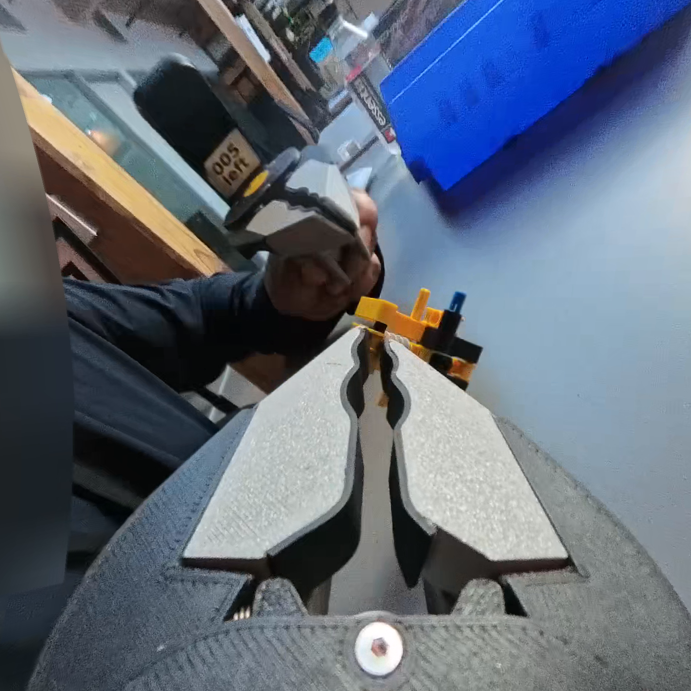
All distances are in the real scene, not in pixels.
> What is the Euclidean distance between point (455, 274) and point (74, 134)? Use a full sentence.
The vector from point (455, 274) to point (74, 134) has a length of 44.8 inches.
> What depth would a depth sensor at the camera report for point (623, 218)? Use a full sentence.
Point (623, 218) has a depth from the camera of 8.9 inches.
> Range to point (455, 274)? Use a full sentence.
The image puts point (455, 274) at a depth of 12.3 inches.
